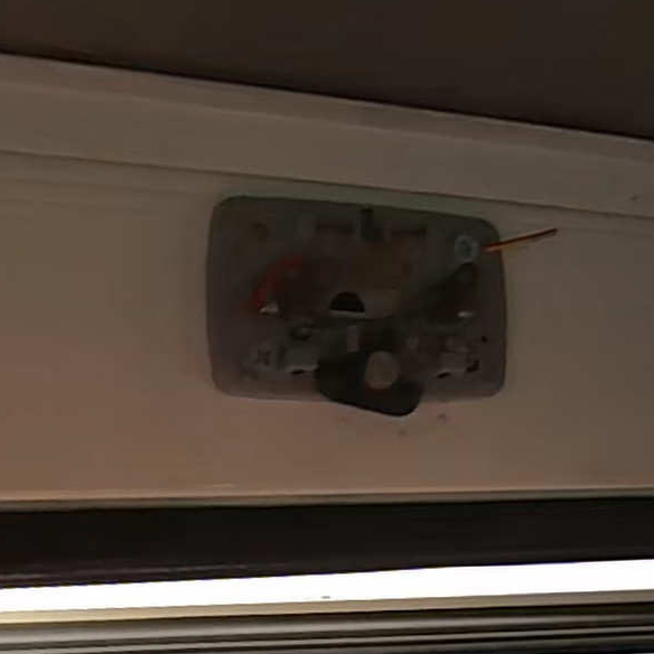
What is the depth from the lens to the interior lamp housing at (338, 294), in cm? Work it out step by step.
Edges: (205, 307), (507, 307)
Real size across the line of sight ≈ 7.4 cm
Apparent size = 507 − 205 = 302 px
Focal length ≈ 780 px
Distance = focal length × real size / apparent size = 780 × 7.4 / 302 = 19.1 cm
